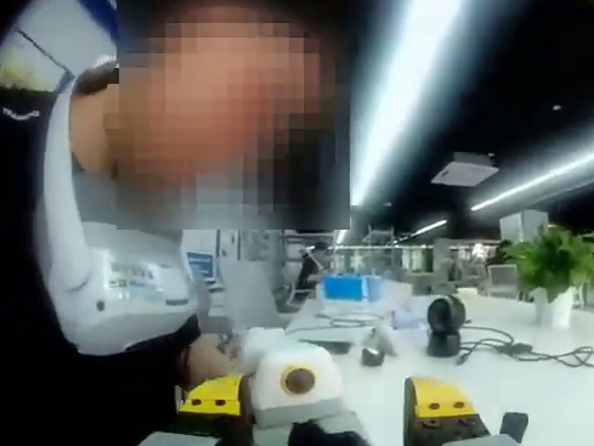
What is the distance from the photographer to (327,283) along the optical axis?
1502 mm

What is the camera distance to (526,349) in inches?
13.52

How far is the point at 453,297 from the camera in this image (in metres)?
0.49

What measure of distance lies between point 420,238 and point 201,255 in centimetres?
452.1

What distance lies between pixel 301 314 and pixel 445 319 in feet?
2.47

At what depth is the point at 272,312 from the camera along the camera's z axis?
150.5 centimetres

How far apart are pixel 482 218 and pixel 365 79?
400.8 cm

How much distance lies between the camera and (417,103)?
2.59 meters

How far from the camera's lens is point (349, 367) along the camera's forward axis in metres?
0.46

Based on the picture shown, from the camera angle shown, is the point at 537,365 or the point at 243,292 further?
the point at 243,292

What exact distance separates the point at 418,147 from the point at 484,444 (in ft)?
13.43

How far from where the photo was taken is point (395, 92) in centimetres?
246.2

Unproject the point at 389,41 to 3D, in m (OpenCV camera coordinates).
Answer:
(0.724, -1.667, 1.788)

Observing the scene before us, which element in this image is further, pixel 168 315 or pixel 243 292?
pixel 243 292

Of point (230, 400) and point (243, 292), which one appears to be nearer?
point (230, 400)

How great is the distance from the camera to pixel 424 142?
333.7cm

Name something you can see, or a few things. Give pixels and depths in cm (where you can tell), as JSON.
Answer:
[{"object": "table", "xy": [590, 407]}, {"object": "potted plant", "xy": [555, 274], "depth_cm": 44.1}]

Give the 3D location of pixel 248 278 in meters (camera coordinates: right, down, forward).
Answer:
(-0.294, 0.325, 1.495)
